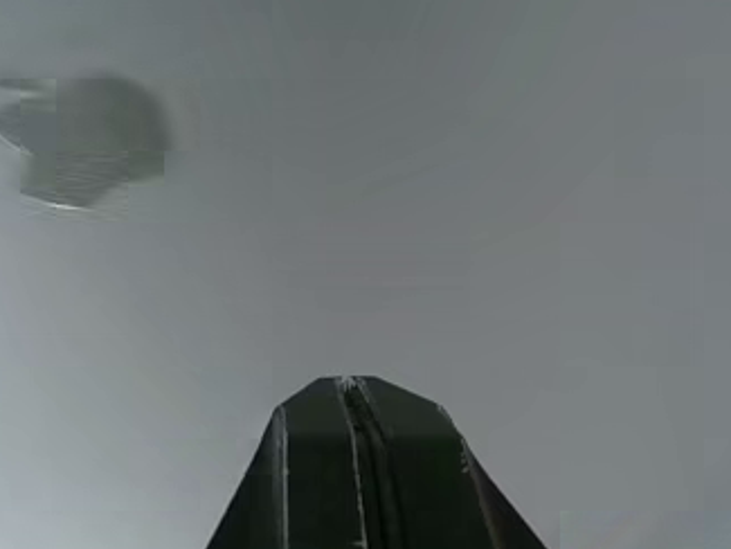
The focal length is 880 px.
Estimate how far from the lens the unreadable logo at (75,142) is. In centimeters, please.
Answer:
It's about 14.8 centimeters away.
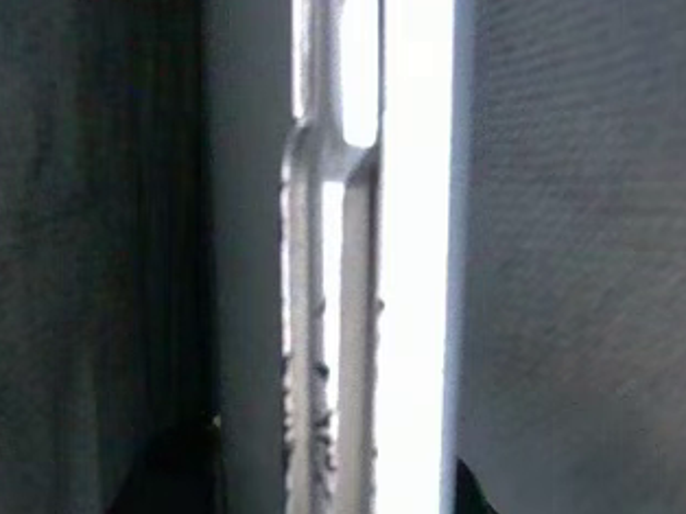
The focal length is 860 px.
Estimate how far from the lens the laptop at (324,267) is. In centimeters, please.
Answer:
It's about 5.6 centimeters away.
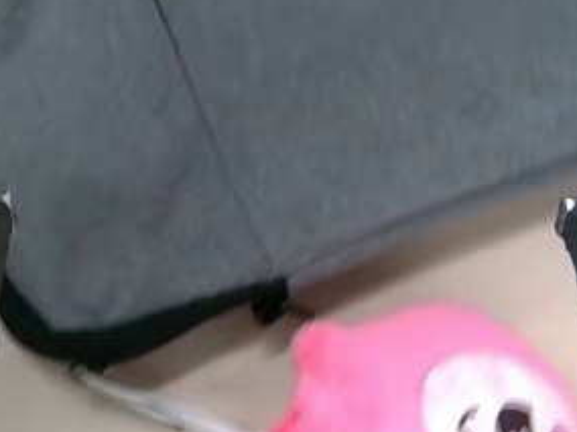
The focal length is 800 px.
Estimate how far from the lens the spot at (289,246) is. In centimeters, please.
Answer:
It's about 21.7 centimeters away.
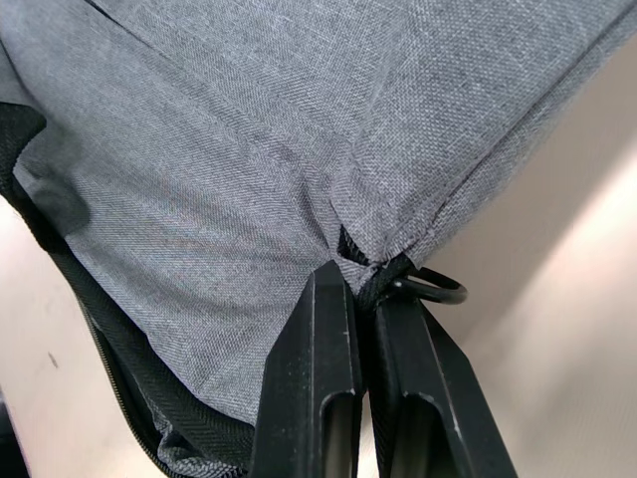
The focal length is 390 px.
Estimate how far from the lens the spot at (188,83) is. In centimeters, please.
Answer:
It's about 11.9 centimeters away.
